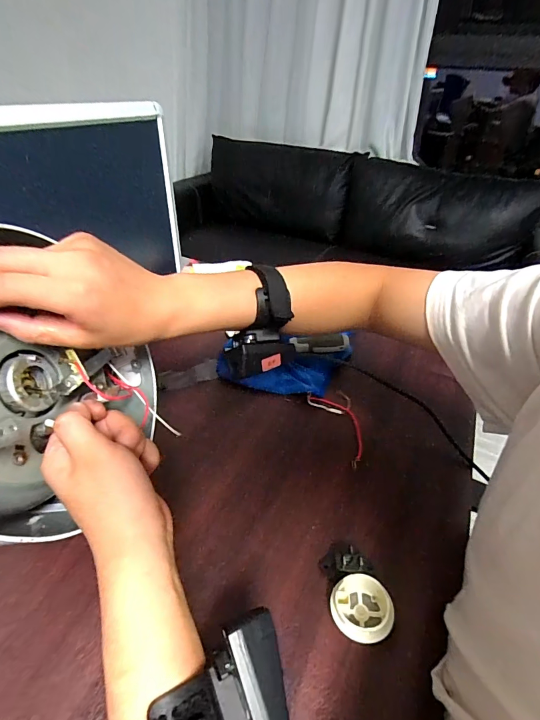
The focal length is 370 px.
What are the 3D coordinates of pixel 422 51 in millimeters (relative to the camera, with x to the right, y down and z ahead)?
(893, -1808, 2175)

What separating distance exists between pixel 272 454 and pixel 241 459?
3.8 cm

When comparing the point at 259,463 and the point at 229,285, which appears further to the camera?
the point at 259,463

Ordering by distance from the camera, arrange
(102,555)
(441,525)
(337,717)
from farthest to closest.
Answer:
(441,525), (337,717), (102,555)

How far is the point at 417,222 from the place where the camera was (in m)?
1.75

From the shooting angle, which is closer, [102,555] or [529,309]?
[102,555]

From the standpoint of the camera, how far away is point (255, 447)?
1.464 ft

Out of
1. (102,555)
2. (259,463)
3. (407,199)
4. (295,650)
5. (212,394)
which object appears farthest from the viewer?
(407,199)

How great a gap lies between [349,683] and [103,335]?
0.31 metres

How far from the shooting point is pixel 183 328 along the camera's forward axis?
292mm

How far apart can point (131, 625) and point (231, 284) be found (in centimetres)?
24.2

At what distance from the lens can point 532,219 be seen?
1648 millimetres

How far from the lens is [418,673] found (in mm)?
272

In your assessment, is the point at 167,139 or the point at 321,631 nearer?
the point at 321,631

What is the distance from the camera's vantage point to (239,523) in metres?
0.37

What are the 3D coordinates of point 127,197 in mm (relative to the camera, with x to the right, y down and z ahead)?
(-252, -288, 658)

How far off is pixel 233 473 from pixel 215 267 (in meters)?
0.49

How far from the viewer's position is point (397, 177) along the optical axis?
176.8 cm

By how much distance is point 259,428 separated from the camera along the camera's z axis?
1.537 ft

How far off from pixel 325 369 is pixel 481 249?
1607 mm

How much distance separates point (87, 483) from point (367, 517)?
0.28 m

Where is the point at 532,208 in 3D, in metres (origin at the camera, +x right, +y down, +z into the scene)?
(1.152, -0.666, 1.630)

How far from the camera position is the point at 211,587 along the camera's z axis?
1.031 feet
